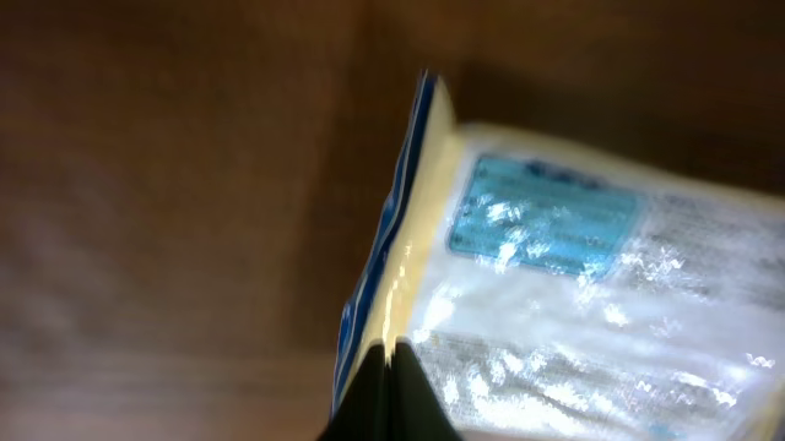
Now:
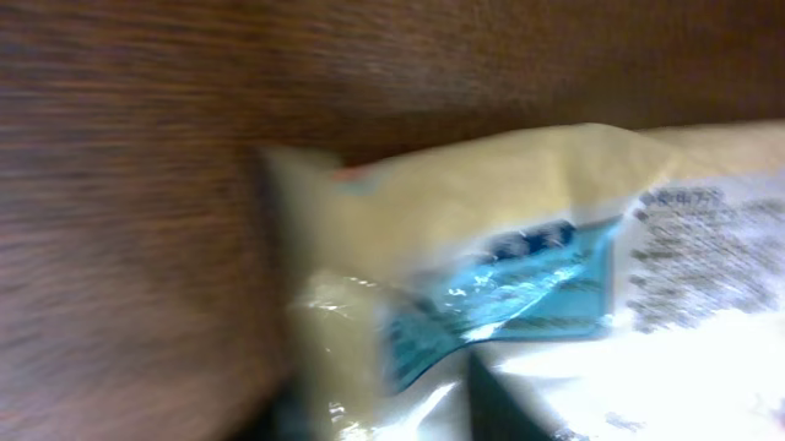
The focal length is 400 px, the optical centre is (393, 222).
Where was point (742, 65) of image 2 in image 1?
out of view
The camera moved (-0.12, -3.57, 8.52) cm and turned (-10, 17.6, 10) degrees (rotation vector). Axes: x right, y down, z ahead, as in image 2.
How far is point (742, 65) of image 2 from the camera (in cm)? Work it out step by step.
Same point in image 1: out of view, so can't triangulate
Depth by eye: about 11.7 cm
